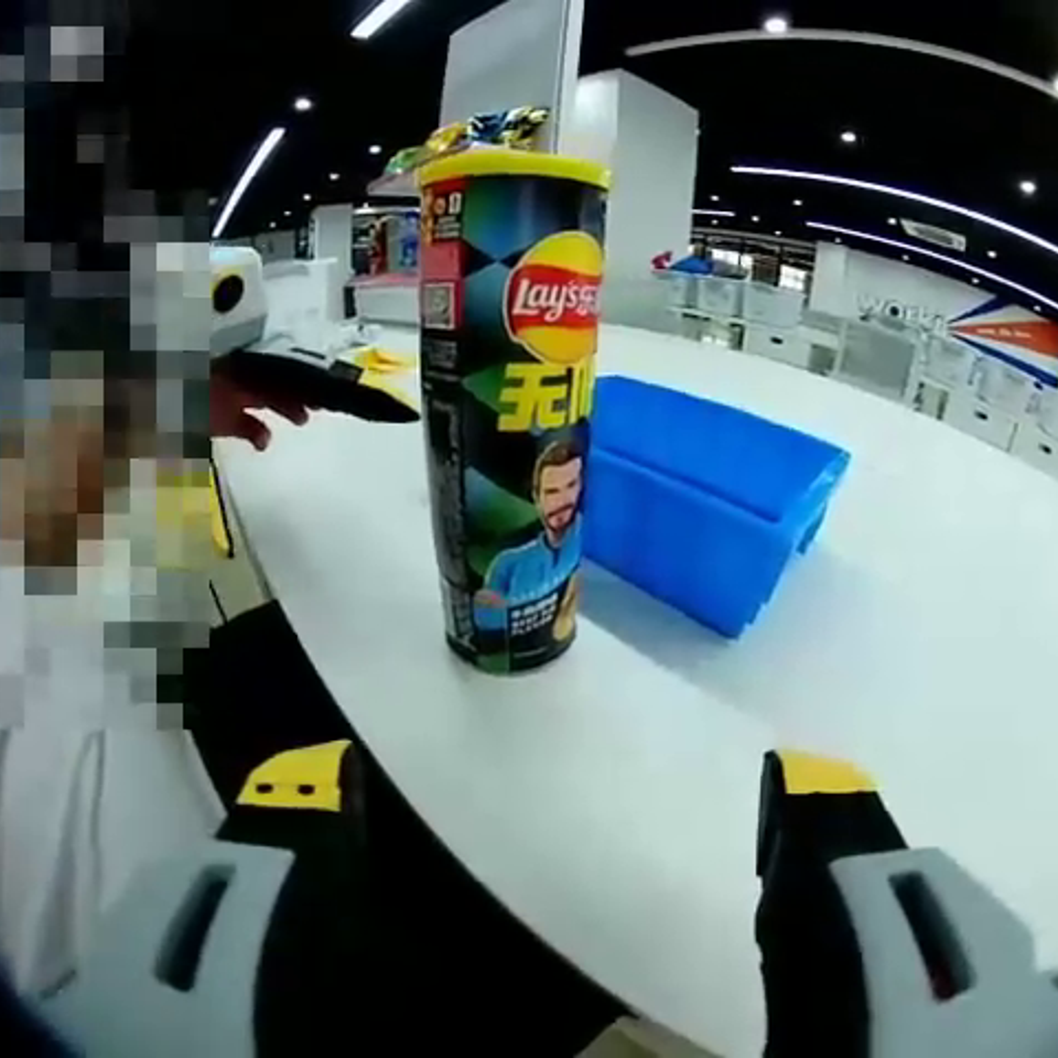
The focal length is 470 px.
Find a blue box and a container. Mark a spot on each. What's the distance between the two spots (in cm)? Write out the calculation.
Blue box: pixel (699, 527), depth ≈ 21.9 cm
Container: pixel (512, 219), depth ≈ 11.4 cm
Offset across the image ≈ 12.0 cm
Depth offset = 21.9 - 11.4 = 10.5 cm
Distance = √(offset across the image² + depth offset²) = √(12.0² + 10.5²) = 15.9 cm
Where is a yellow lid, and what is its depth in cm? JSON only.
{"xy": [488, 159], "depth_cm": 10.2}
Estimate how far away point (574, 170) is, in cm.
11.0
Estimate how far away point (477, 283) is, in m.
0.124
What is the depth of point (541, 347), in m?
0.138
